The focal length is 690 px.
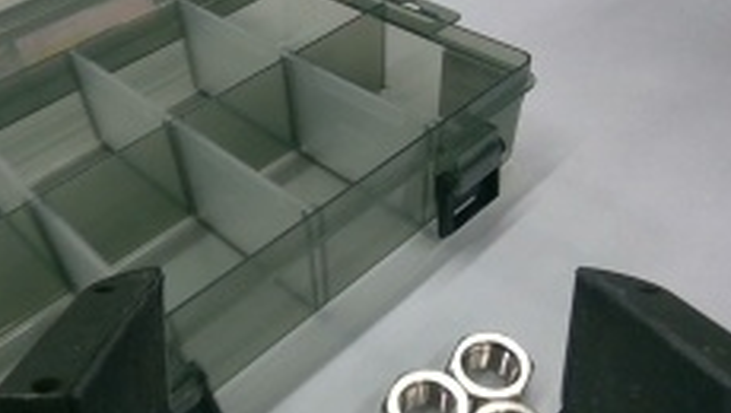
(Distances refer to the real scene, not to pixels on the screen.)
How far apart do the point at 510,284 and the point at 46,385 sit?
6.54 inches

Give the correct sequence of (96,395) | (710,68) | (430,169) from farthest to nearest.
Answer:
(710,68) → (430,169) → (96,395)

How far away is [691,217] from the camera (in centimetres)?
23.6

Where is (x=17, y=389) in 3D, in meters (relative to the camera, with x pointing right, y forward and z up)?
(-0.035, 0.065, -0.018)

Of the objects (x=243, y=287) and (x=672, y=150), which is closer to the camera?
(x=243, y=287)

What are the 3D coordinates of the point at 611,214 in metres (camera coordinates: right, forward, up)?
(0.081, 0.237, -0.003)

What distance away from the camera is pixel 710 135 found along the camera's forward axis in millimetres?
267

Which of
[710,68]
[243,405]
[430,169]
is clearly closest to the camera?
[243,405]

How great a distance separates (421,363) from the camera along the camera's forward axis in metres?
0.19

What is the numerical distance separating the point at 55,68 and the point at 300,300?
12.8cm

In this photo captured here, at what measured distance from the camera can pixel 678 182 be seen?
0.816 ft

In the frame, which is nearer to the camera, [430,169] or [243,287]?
[243,287]

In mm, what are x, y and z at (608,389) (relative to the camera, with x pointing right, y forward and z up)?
(32, 92, -24)

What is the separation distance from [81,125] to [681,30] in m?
0.26

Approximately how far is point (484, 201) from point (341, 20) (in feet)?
0.32

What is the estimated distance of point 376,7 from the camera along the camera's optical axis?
10.16 inches

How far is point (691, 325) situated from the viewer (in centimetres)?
8.3

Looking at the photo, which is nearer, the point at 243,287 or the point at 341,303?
the point at 243,287

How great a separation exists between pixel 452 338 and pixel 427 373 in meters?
0.03

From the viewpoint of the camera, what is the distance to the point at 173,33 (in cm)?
27.2

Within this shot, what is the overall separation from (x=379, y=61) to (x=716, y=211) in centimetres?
12.8

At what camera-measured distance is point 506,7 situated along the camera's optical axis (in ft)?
1.12

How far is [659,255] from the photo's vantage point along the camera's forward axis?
22.3cm
